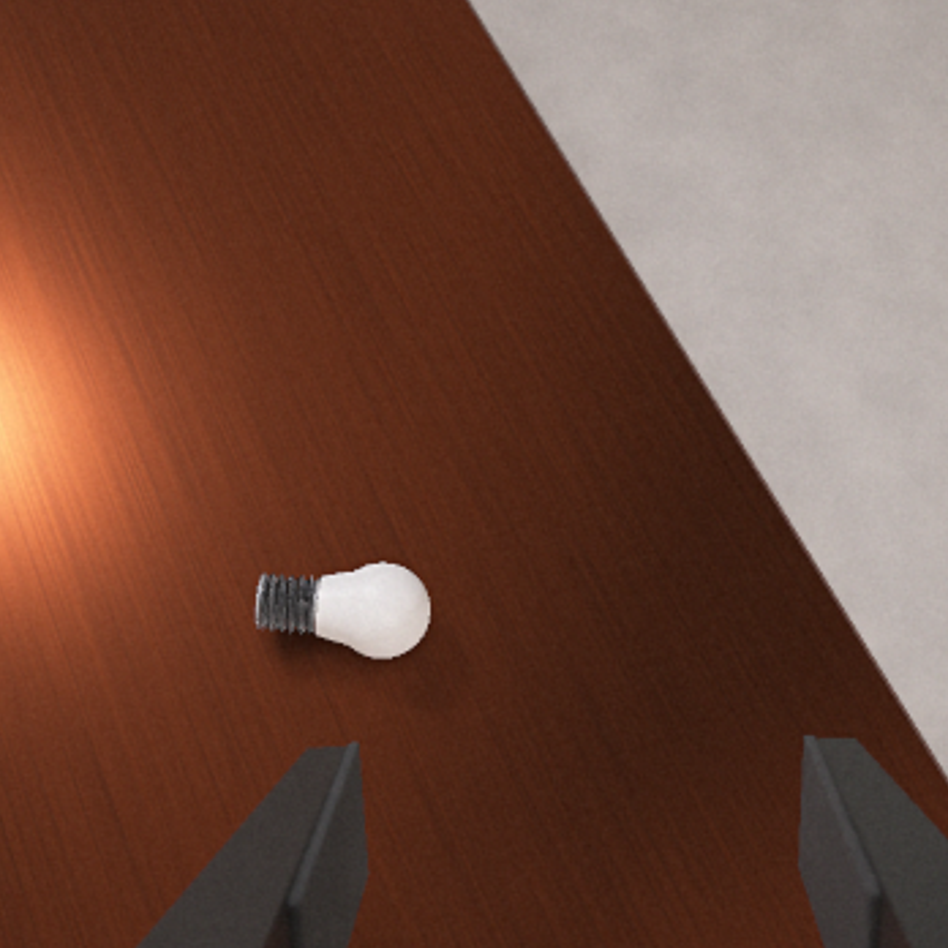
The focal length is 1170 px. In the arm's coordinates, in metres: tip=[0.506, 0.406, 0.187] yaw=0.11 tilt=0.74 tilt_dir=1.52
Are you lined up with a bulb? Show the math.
Bulb: pixel (350, 608)
Going straight down, the gripper lands at: (506, 913)
Error right in the picture ≈ -0.033 m
Error up in the picture ≈ 0.055 m
Picture right, in the arm's axes = (cos(yaw), sin(yaw)) = (cos(0.11), sin(0.11)) = (0.994, 0.110)
Picture up, in the arm's axes = (-sin(yaw), cos(yaw)) = (-0.110, 0.994)
Move = error right × picture right + error up × picture up = -0.033 × (0.994, 0.110) + 0.055 × (-0.110, 0.994) = (-0.039, 0.051) m
New position = tip + move = (0.506, 0.406) + (-0.039, 0.051) = (0.467, 0.457) m
Length of the move = √((-0.039)² + 0.051²) = 0.064 m
Lined up (within 0.02 m)? 0.064 ≥ 0.02, so no
